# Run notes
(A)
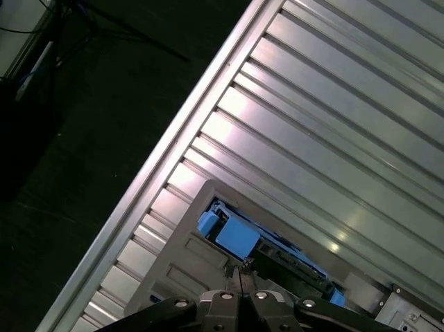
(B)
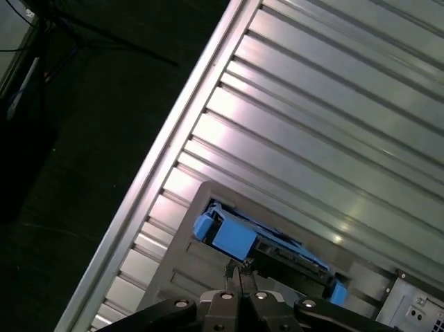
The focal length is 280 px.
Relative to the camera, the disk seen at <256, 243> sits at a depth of 0.198 m.
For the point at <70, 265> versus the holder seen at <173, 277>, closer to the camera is the holder seen at <173, 277>.
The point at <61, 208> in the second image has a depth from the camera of 1.142 m.
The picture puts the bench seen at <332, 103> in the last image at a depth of 0.353 m.
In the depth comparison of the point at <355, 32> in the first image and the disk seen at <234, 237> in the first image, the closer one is the disk seen at <234, 237> in the first image.
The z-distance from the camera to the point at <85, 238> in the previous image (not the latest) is 1.143 m.
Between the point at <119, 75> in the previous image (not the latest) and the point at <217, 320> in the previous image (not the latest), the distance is 1.227 m.
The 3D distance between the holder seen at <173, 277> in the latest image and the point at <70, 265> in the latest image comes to 1.030 m.
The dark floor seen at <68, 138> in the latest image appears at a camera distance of 1.145 m.
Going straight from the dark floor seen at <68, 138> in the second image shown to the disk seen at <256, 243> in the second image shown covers 1.173 m.
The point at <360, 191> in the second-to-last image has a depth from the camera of 0.352 m.
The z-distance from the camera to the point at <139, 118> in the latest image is 1.143 m.
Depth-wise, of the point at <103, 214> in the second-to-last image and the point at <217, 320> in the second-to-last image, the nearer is the point at <217, 320> in the second-to-last image.
